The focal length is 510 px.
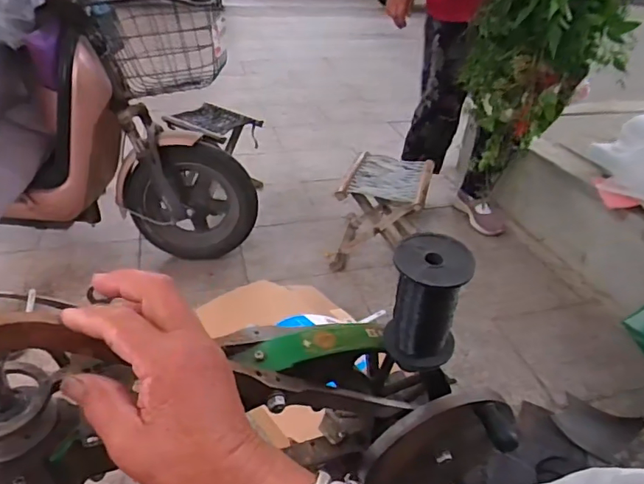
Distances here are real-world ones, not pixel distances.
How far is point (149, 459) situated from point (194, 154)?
3.621 ft

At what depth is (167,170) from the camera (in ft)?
4.136

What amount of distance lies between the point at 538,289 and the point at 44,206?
119.2 centimetres

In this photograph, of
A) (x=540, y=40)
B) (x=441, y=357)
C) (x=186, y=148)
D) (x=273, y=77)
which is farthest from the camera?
(x=273, y=77)

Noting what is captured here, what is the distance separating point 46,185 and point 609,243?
125.0 cm

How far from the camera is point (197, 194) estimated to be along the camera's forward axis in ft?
4.436

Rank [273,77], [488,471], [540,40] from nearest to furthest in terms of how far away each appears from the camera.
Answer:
[488,471] → [540,40] → [273,77]

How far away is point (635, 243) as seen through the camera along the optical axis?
0.982 m

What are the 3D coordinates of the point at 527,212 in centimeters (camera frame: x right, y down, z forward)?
(53.8, -7.8, 134.2)

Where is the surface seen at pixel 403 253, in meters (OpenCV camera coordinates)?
(0.059, 0.008, 0.372)

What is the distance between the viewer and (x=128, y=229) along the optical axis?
1.426 m

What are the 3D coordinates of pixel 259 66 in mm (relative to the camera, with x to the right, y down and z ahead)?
(-284, -792, 2317)

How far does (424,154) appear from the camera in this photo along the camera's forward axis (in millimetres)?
1520

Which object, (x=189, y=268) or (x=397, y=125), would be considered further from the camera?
(x=397, y=125)

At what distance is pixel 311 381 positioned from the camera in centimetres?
41.9

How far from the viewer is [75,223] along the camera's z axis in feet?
4.536

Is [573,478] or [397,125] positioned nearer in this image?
[573,478]

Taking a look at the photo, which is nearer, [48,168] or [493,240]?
[48,168]

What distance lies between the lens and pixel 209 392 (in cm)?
26.5

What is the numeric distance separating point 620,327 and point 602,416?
16.5 centimetres

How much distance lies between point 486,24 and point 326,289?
0.735 m

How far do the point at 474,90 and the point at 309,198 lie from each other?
62.6 centimetres

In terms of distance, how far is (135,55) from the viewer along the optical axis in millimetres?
1154
